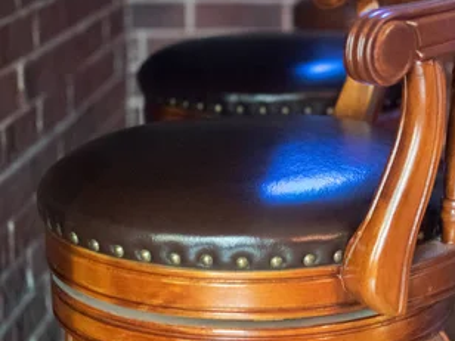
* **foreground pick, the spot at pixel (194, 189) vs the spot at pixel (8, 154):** The spot at pixel (194, 189).
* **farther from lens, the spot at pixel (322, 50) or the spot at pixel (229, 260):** The spot at pixel (322, 50).
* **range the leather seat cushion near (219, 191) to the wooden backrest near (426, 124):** 0.23 m.
